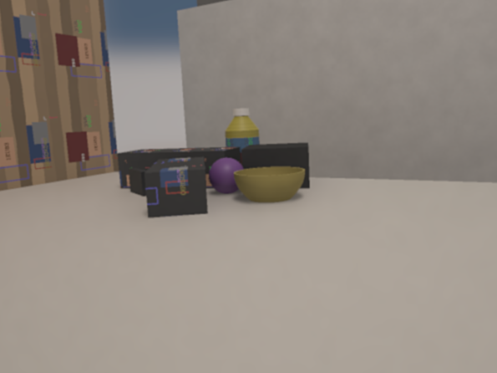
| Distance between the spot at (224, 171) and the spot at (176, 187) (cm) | 13 cm |
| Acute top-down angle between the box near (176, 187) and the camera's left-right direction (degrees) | 84° |
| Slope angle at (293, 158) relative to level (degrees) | 90° |
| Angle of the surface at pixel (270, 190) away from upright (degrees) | 28° |
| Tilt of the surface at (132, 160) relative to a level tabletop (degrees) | 90° |
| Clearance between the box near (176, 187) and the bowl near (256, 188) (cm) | 4 cm |
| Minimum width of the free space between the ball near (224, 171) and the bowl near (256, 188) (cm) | 1 cm |
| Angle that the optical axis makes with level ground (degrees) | 9° |
